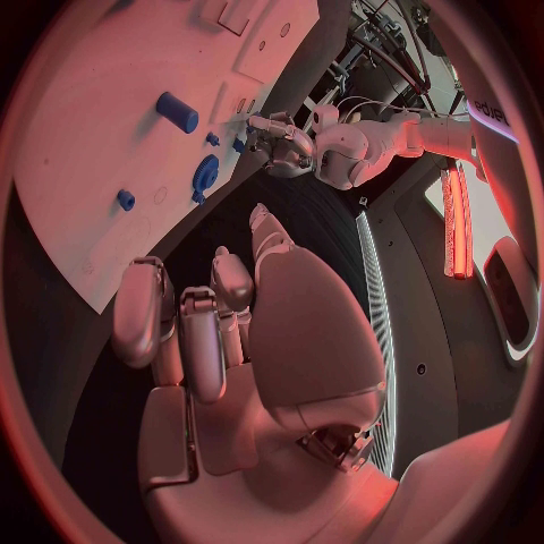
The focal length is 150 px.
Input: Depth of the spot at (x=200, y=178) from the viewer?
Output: Looks like 9.0 inches.
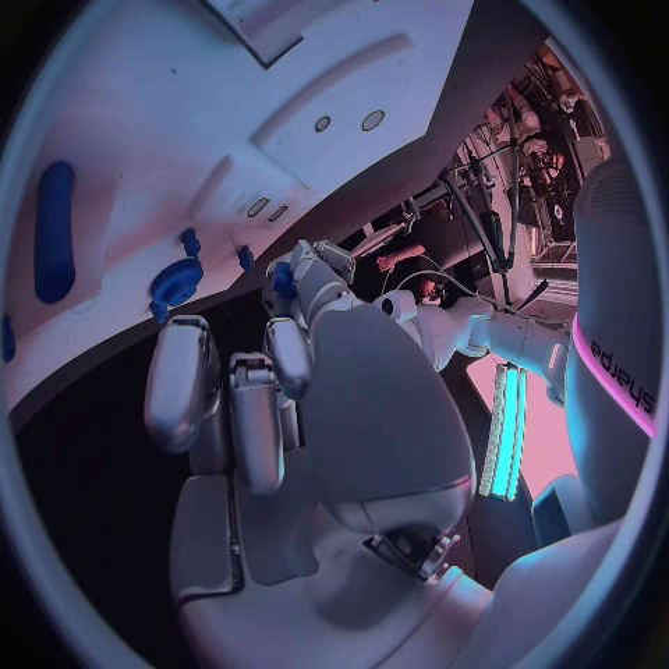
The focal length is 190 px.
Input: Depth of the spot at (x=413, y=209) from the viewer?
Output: Looks like 44.7 inches.
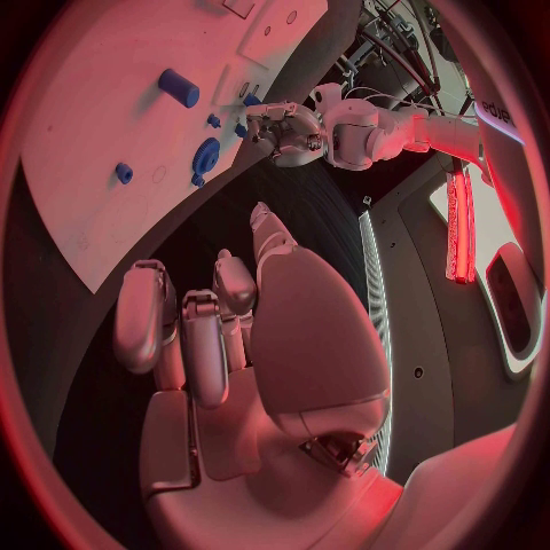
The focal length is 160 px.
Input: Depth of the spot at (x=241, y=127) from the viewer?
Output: Looks like 10.3 inches.
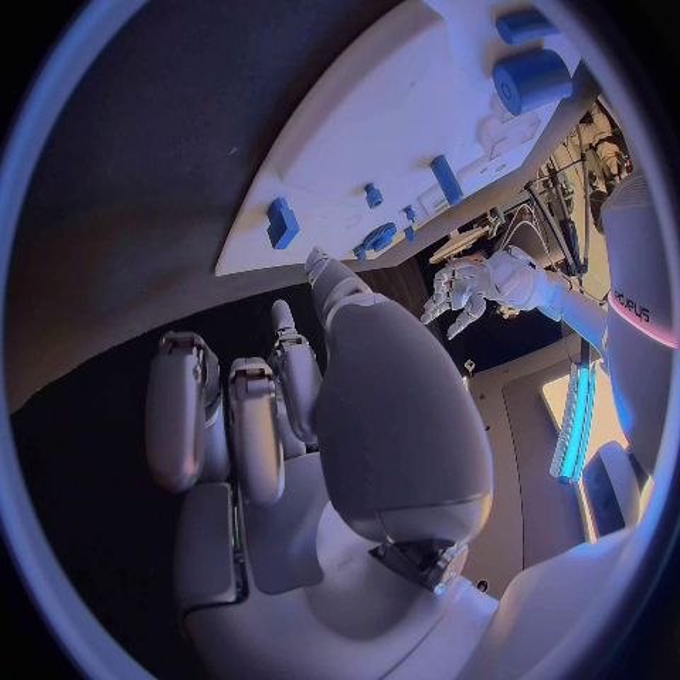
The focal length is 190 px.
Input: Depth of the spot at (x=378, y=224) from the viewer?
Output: Looks like 10.1 inches.
